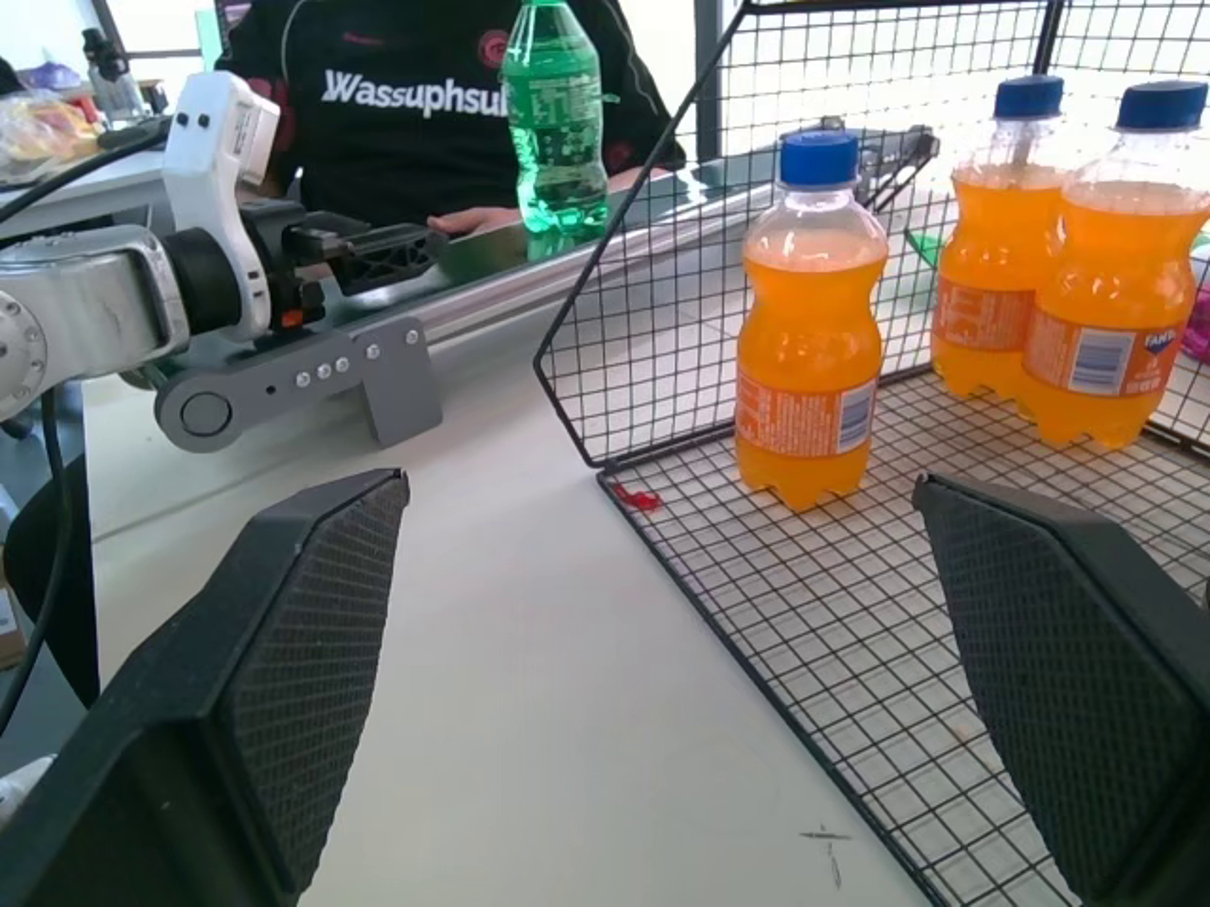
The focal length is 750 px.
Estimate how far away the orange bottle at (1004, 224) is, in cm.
35.8
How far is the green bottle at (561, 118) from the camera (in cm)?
52.2
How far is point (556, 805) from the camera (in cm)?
23.4
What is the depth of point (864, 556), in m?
0.316
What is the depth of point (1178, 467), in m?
0.343
